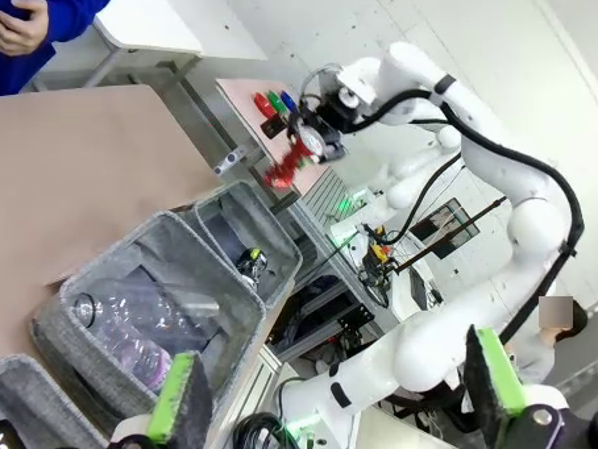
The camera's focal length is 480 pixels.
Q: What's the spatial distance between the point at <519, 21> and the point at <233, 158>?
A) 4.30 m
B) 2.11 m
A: B
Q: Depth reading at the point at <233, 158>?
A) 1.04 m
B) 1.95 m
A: B
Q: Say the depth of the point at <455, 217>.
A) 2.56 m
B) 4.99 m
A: A
